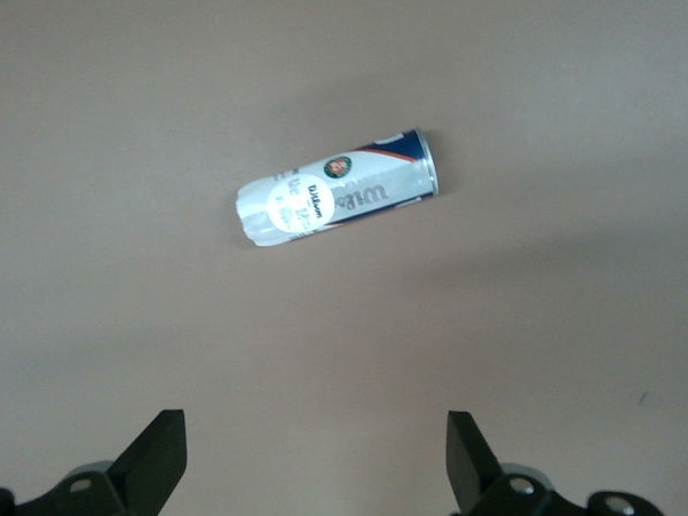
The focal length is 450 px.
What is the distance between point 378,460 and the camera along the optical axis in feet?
1.942

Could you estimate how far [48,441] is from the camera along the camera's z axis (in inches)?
24.28

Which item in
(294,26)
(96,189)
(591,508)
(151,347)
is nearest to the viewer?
(591,508)

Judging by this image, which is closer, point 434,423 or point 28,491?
point 434,423

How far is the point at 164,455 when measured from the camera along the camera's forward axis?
13.2cm

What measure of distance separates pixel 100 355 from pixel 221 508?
276mm

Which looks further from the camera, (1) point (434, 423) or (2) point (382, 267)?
(1) point (434, 423)

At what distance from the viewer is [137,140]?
530 mm

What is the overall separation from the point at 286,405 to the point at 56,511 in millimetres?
509

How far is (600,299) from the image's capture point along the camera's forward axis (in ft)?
1.746

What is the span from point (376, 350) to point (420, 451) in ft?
0.511

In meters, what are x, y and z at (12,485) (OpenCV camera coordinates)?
(-0.483, 0.332, 0.634)

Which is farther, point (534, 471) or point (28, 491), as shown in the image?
point (28, 491)

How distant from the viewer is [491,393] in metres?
0.564

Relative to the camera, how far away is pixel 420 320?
55.1 cm

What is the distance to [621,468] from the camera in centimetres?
57.2

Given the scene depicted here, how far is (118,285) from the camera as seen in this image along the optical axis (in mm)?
566

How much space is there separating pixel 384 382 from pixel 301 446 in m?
0.147

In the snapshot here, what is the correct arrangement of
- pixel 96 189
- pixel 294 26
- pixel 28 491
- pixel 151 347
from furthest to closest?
pixel 28 491 → pixel 151 347 → pixel 96 189 → pixel 294 26

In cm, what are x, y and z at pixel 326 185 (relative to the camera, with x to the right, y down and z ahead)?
(-1.8, -7.4, 45.9)

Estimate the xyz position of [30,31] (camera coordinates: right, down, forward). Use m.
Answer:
(-0.361, -0.261, 0.514)

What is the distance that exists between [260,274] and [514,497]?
0.476 m

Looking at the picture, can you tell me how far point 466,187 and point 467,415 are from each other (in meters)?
0.408
